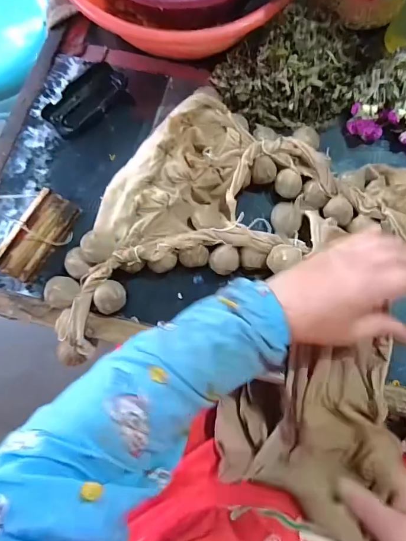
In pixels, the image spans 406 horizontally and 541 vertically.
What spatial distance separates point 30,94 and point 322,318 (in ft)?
1.453

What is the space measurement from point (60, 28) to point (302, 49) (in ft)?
1.080

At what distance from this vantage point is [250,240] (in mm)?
390

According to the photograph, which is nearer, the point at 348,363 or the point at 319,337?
the point at 319,337

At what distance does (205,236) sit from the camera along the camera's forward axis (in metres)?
0.401

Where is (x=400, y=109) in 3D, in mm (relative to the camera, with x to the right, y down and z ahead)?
(232, -189, 417)

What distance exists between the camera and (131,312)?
0.423 metres

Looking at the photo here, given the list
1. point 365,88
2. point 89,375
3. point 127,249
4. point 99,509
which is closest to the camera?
point 99,509

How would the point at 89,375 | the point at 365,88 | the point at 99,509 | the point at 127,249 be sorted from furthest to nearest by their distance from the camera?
1. the point at 365,88
2. the point at 127,249
3. the point at 89,375
4. the point at 99,509

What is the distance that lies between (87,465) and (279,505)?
0.691ft

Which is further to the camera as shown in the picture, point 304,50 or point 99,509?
point 304,50

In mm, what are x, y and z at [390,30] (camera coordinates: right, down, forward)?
(248, -317, 457)

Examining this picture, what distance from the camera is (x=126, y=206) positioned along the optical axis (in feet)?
1.330

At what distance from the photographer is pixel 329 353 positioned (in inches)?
15.17

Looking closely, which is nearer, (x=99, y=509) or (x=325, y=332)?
(x=99, y=509)

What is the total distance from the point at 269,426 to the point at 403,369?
0.505 ft

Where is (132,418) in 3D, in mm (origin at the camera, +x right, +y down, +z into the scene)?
(-49, 102, 288)

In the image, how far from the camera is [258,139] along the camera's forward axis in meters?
0.417

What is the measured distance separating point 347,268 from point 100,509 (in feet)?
0.789

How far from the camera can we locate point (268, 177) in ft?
1.370

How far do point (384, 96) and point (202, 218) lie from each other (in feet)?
0.853

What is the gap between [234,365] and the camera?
30.8cm

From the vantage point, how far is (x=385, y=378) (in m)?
0.393
